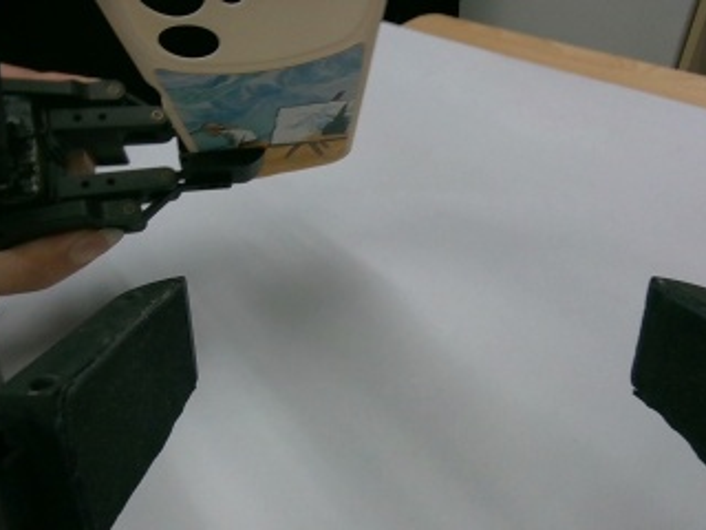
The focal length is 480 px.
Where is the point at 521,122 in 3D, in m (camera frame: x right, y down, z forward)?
(0.142, -0.119, 0.396)

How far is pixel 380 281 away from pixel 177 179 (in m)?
0.131

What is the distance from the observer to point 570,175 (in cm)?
34.0

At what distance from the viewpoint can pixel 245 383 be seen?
26.0 centimetres

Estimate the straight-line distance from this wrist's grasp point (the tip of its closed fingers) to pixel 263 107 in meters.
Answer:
0.119

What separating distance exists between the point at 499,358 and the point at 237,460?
13.9 cm

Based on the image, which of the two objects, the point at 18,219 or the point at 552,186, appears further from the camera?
the point at 552,186

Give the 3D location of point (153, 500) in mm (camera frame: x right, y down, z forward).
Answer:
(-92, 108, 223)

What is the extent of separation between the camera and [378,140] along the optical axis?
410mm

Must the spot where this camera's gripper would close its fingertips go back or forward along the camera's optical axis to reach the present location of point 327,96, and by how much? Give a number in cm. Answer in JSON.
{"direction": "forward", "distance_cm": 8.5}

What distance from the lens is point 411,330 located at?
267 millimetres

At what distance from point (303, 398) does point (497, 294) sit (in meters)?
0.123

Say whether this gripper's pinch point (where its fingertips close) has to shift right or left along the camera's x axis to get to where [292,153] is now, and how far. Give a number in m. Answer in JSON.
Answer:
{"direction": "left", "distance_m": 0.043}

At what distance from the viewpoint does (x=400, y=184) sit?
1.188ft

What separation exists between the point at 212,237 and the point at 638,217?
0.290m

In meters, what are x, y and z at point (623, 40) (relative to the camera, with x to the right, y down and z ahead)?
(0.787, -0.652, 1.357)

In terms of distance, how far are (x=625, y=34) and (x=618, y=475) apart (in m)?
1.528

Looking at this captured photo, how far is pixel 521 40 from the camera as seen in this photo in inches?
21.65

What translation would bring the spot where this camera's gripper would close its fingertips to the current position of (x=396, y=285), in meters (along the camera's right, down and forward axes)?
(0.014, 0.006, 0.180)

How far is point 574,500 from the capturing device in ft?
0.638

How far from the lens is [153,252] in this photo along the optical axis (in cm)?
34.9

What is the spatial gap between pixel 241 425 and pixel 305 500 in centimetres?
5.2

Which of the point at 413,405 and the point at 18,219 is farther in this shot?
the point at 413,405

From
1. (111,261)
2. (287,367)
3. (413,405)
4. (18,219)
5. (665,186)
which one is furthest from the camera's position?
(111,261)

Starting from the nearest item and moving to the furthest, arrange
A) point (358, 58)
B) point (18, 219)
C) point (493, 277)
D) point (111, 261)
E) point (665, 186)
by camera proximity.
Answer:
point (358, 58)
point (18, 219)
point (493, 277)
point (665, 186)
point (111, 261)

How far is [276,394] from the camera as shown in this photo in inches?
9.92

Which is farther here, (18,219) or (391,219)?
(391,219)
